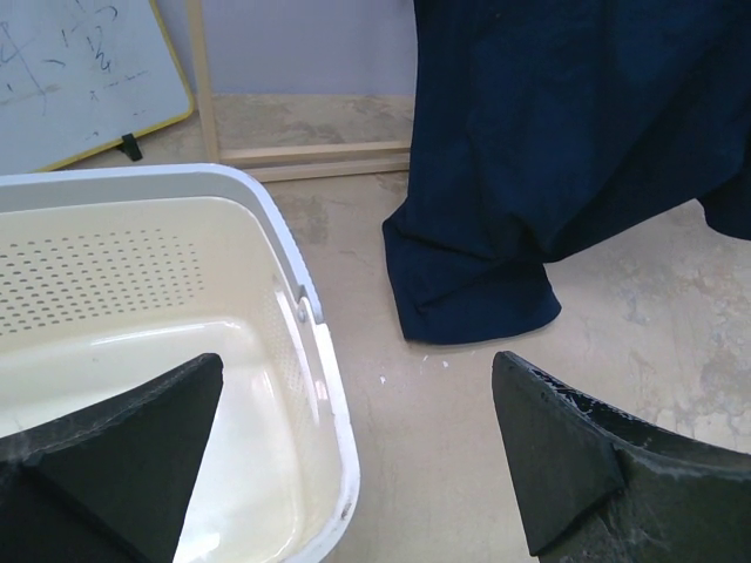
end effector lateral offset to the white plastic laundry basket @ (176, 188): Left 13 centimeters.
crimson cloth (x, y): Crimson cloth not found.
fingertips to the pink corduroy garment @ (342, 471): No pink corduroy garment in this image.
